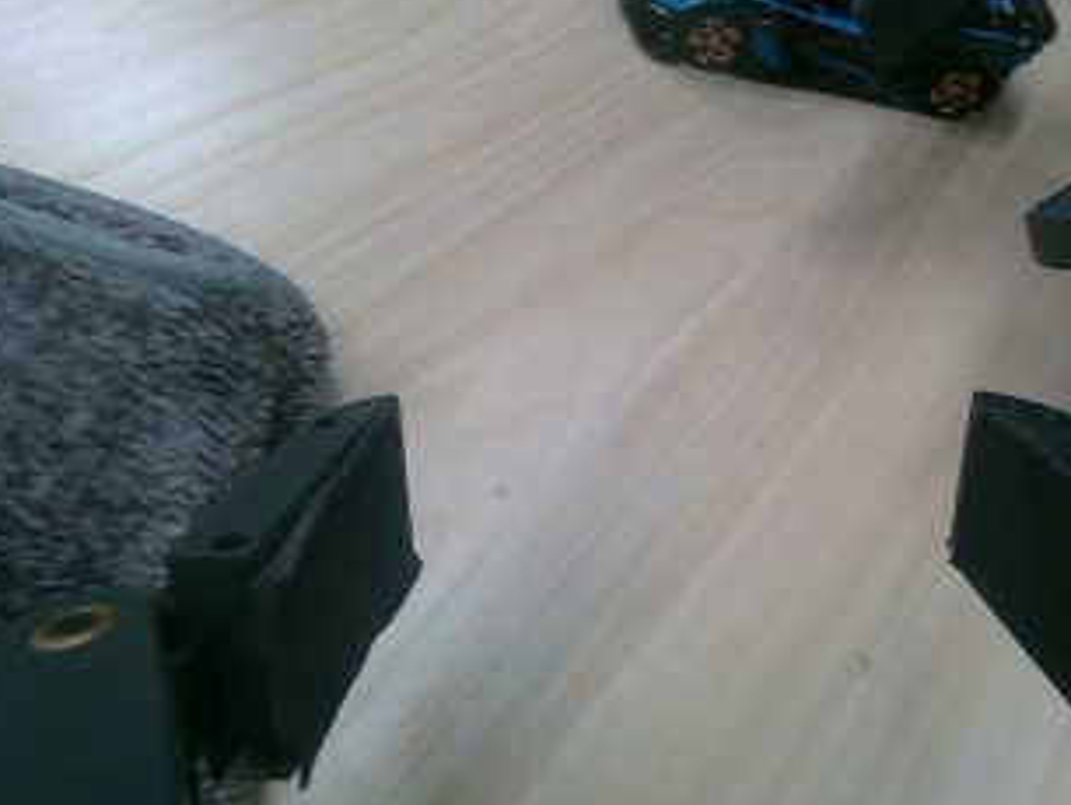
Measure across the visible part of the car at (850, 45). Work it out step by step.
Actual size ≈ 13.8 cm
Opposite edges: (642, 45), (1044, 45)
Size in pixels = 1044 − 642 = 402 px
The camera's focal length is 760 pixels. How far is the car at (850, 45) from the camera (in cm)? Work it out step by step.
Distance = focal length × actual size ÷ size in pixels = 760 × 13.8 ÷ 402 = 26.1 cm
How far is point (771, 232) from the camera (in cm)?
23.0
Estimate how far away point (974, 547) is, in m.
0.094
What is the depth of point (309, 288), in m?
0.189
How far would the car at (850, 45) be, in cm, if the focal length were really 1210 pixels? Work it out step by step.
Distance = focal length × actual size ÷ size in pixels = 1210 × 13.8 ÷ 402 = 41.5 cm
